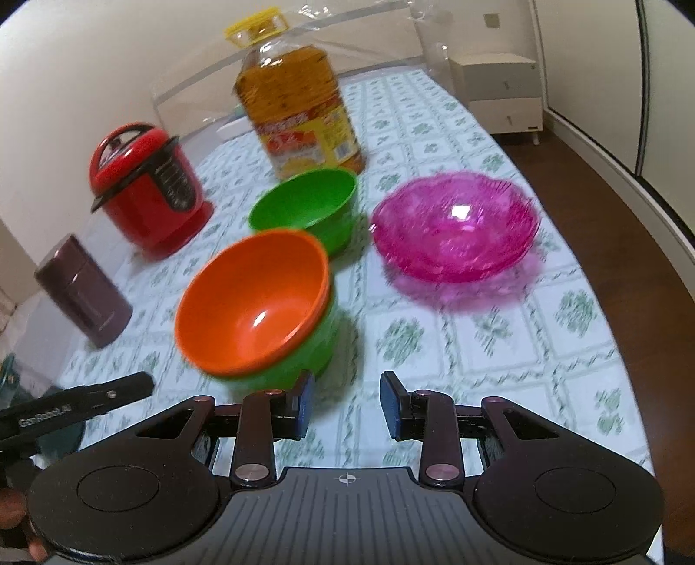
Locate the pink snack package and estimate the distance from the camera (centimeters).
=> I can't answer that: there isn't a pink snack package in the photo.
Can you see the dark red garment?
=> no
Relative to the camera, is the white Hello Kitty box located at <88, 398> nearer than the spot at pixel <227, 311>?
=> This image doesn't seem to have a white Hello Kitty box in it.
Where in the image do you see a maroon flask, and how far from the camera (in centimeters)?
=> <82, 291>, 41.4 cm
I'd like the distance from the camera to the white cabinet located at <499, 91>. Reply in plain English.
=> 119.9 cm from the camera.
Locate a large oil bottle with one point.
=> <300, 100>
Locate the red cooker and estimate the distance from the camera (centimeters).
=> <147, 191>, 50.7 cm
